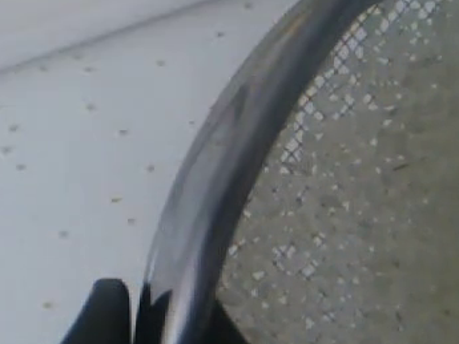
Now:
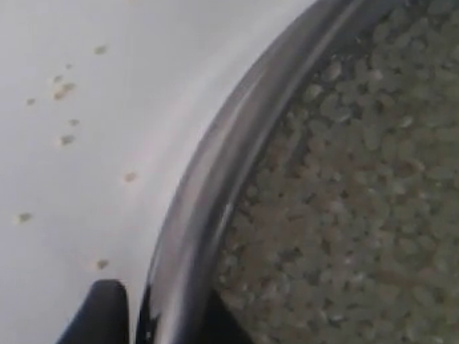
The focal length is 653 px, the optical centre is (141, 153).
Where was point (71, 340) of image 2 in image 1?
on the gripper
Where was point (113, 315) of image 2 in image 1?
on the gripper
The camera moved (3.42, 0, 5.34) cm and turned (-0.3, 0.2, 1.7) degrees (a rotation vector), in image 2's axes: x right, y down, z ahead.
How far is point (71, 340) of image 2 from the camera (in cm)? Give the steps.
Same point in image 1: it moves with the camera, so can't triangulate
Estimated depth ~ 9.3 cm
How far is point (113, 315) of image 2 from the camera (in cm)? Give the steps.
Same point in image 1: it moves with the camera, so can't triangulate
Estimated depth ~ 10.0 cm
